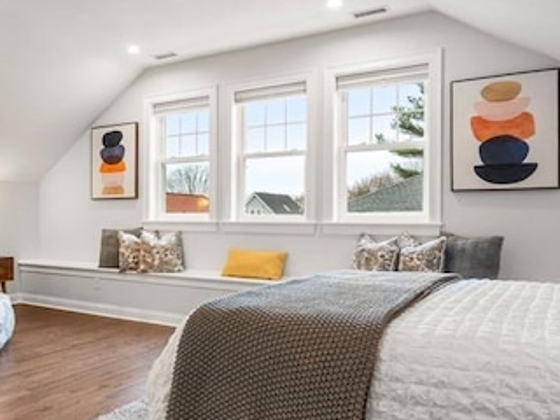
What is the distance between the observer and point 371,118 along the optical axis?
5.12 meters

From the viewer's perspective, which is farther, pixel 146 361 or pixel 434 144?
pixel 434 144

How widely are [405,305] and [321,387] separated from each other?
52 centimetres

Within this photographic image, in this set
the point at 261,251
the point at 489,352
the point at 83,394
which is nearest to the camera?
the point at 489,352

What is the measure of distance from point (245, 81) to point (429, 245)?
2.36 metres

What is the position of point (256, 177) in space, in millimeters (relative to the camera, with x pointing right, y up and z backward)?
(-252, 311, -5585)

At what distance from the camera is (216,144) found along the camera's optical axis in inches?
221

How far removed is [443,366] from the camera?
4.63 ft

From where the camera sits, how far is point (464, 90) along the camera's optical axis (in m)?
4.66

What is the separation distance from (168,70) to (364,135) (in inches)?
87.5

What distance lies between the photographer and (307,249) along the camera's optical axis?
203 inches

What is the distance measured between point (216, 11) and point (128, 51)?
1335 millimetres

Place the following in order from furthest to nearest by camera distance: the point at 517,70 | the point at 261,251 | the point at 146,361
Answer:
the point at 261,251 → the point at 517,70 → the point at 146,361

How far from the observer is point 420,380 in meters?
1.41

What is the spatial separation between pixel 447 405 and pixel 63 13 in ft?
13.5

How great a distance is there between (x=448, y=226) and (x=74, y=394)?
3.14 metres

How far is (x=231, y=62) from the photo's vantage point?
5.59 m

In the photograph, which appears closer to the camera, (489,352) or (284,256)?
(489,352)

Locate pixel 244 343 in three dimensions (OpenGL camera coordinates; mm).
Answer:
(-106, -387, -1590)

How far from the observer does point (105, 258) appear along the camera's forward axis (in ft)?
18.9

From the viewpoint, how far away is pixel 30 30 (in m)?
4.59

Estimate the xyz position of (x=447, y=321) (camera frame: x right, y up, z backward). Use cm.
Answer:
(48, -33, -170)

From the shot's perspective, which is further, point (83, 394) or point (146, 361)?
point (146, 361)
